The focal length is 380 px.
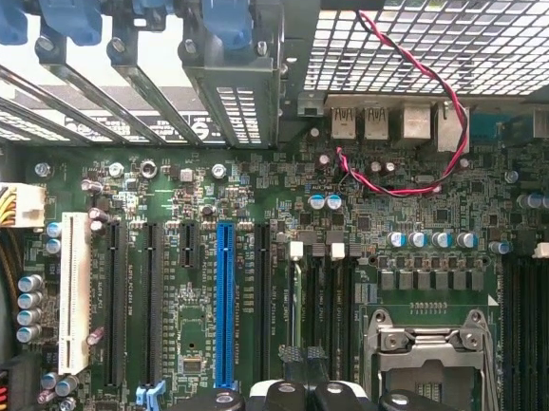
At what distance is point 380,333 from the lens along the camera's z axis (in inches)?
8.10

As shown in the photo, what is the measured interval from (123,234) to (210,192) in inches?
2.09

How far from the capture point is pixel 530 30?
0.397ft

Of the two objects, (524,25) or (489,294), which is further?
(489,294)

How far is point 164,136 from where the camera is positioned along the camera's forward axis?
8.17 inches

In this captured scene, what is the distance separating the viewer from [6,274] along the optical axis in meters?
0.205

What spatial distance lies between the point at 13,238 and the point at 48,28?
0.464ft

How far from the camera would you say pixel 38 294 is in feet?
0.685

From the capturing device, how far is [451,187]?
0.705 feet

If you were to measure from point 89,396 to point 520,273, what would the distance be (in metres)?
0.254

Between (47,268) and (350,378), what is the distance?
0.590 feet

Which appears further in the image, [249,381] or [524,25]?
[249,381]

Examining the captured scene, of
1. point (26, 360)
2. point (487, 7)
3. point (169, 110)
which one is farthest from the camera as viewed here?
point (26, 360)

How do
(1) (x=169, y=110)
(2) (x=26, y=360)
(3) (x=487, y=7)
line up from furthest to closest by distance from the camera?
1. (2) (x=26, y=360)
2. (1) (x=169, y=110)
3. (3) (x=487, y=7)

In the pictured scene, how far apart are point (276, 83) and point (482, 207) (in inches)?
6.21

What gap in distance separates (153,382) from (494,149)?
234 millimetres

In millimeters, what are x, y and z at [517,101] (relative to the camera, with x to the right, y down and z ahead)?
(122, -53, 185)

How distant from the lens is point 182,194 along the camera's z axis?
21.5cm

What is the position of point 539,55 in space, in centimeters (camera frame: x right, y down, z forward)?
(10.0, -5.7, 13.9)

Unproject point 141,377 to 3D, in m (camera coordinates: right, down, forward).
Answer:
(-0.074, 0.096, 0.206)

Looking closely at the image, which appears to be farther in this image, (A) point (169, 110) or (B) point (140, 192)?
(B) point (140, 192)

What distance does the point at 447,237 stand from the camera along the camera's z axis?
205 mm

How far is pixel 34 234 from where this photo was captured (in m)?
0.213
